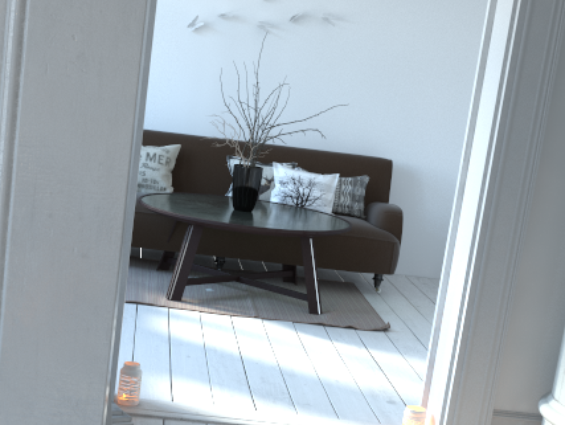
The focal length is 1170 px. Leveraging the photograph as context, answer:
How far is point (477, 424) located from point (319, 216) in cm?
294

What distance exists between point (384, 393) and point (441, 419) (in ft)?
2.41

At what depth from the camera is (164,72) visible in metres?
8.26

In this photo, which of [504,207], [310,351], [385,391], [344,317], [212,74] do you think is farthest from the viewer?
[212,74]

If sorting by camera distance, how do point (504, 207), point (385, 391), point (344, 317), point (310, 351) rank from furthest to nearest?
point (344, 317)
point (310, 351)
point (385, 391)
point (504, 207)

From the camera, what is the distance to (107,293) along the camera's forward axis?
1.28 meters

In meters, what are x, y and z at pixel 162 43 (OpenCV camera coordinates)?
(-0.84, -1.16, 8.23)

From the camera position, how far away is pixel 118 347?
4.36 m

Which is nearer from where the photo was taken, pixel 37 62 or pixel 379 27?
pixel 37 62

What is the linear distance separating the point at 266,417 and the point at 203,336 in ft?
4.35

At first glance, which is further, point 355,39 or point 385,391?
point 355,39

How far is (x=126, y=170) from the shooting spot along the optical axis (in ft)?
4.16

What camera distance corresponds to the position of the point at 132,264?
759 cm

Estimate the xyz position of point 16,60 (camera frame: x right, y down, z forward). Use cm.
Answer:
(-28, -16, 122)

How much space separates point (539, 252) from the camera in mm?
4574

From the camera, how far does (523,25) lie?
14.4 feet

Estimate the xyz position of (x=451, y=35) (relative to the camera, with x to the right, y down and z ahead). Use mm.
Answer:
(1169, -1220, 8441)

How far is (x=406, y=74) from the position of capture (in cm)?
844

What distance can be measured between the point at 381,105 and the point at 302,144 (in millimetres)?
620

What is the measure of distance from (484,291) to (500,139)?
1.88 ft

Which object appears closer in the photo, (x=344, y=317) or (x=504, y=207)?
(x=504, y=207)

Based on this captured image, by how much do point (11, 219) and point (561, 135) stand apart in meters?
3.55

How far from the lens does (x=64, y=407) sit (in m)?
1.29
